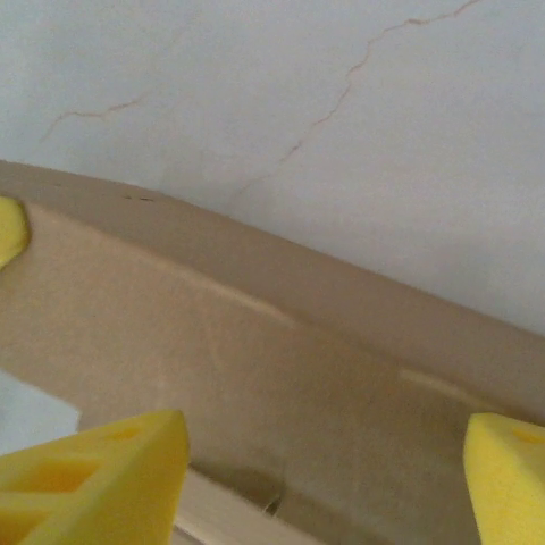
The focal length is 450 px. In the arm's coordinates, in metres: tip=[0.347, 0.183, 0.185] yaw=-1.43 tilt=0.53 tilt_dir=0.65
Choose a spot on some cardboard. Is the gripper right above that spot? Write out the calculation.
Cardboard: at (328, 383)
Going straight down, the gripper lands at: (335, 420)
Gap right in the image ~ -0.002 m
Gap up in the image ~ 0.009 m
Image right, in the arm's axes = (cos(yaw), sin(yaw)) = (cos(-1.43), sin(-1.43)) = (0.140, -0.990)
Image up, in the arm's axes = (-sin(yaw), cos(yaw)) = (0.990, 0.140)
Move = gap right * image right + gap up * image up = -0.002 * (0.140, -0.990) + 0.009 * (0.990, 0.140) = (0.009, 0.003) m
Goal = tip + move = (0.347, 0.183) + (0.009, 0.003) = (0.356, 0.186) m
Length of the move = sqrt(0.009**2 + 0.003**2) = 0.009 m
Lined up (within 0.02 m)? 0.009 < 0.02, so yes
